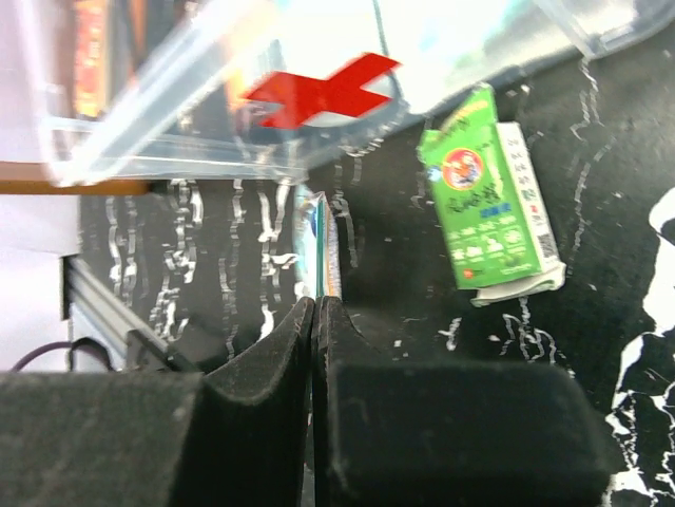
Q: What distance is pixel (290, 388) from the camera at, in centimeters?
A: 8.3 cm
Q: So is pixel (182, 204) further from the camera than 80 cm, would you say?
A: no
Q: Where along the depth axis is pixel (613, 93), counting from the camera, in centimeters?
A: 14.0 cm
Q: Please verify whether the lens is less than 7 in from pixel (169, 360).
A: no
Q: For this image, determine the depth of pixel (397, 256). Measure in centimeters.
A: 20.5 cm
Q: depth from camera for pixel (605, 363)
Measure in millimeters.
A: 149 mm
